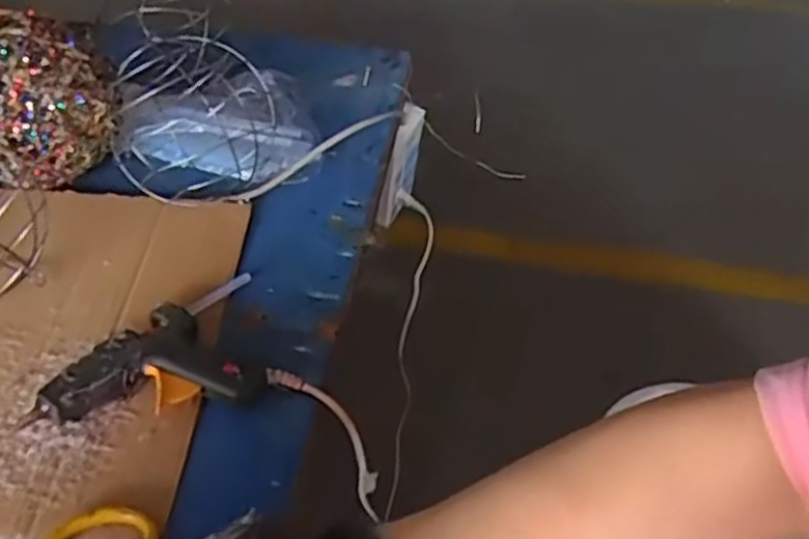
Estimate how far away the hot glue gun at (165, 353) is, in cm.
54.3
